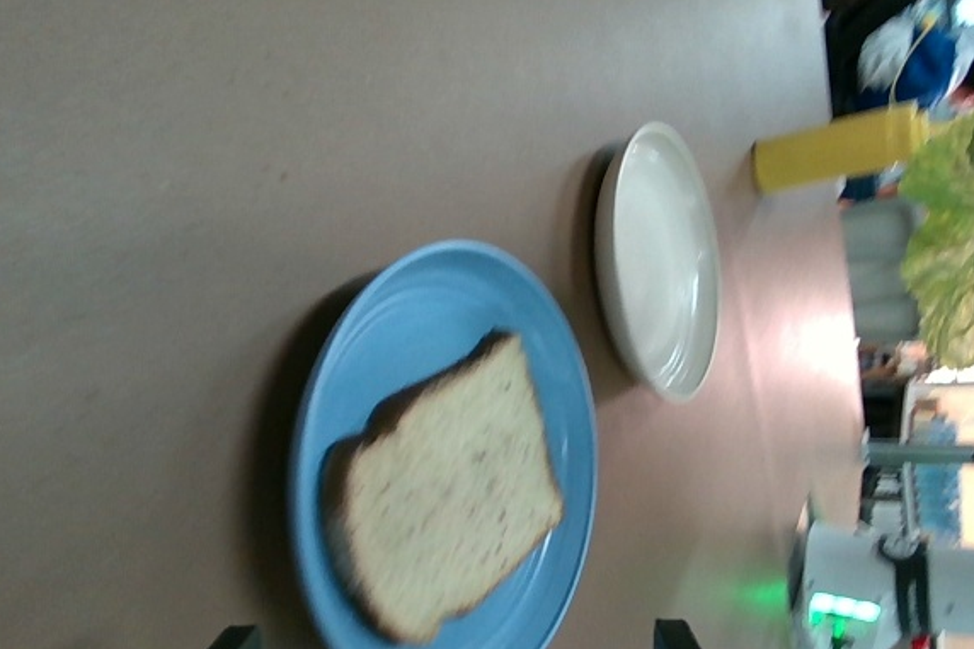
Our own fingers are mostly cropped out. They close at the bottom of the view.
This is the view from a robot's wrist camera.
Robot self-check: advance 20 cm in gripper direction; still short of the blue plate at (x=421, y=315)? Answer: no
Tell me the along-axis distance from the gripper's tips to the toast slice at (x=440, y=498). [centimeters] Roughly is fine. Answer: 11 cm from the fingertips.
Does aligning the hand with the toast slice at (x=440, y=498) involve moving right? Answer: no
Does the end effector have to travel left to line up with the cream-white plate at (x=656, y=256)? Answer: no
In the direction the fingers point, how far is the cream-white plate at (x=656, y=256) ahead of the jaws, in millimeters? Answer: About 366 mm.
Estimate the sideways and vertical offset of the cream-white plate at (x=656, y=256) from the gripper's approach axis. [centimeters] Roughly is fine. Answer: It's 13 cm right and 13 cm up in the gripper's frame.
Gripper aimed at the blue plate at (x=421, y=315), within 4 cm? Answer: no
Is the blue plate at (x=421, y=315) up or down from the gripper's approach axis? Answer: For pointing at the blue plate at (x=421, y=315), the required vertical shift in the gripper frame is up.
